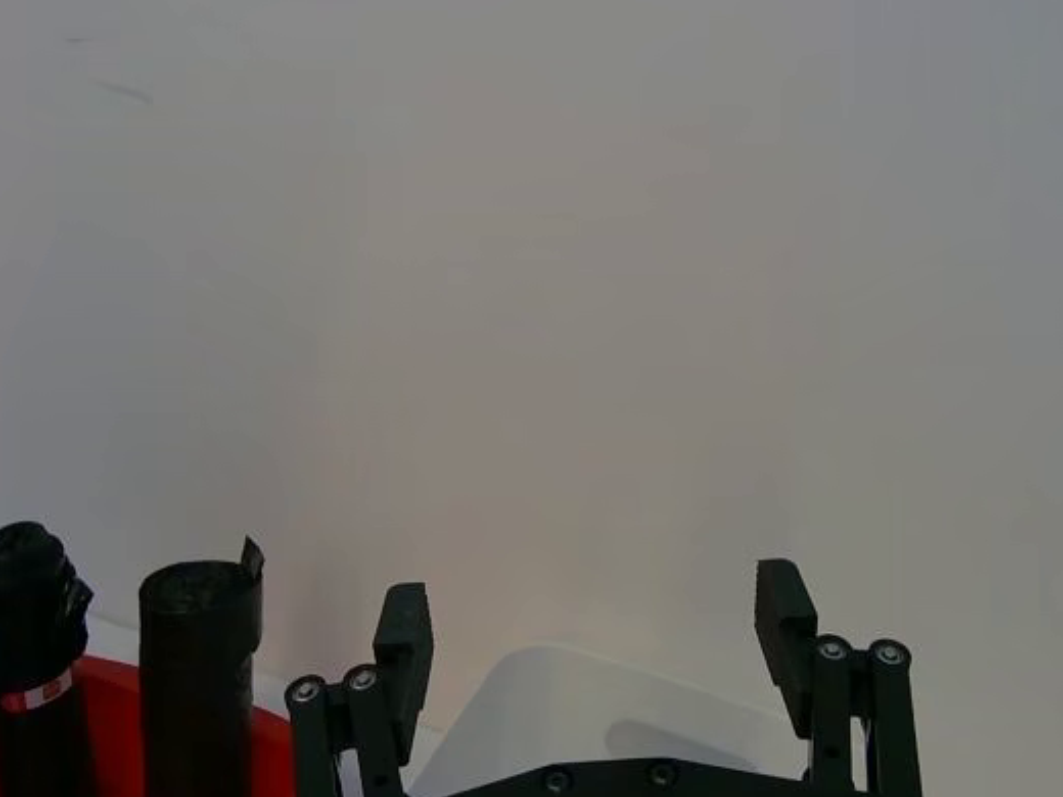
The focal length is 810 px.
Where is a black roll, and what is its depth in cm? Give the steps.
Pixel: (199, 607)
Edges: (140, 680), (250, 680)
Apparent size = 250 − 140 = 110 px
True size ≈ 4.5 cm
Depth = focal length × true size / apparent size = 810 × 4.5 / 110 = 33.1 cm
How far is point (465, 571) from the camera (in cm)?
44.9
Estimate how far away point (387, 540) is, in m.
0.458
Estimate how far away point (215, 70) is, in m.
0.408
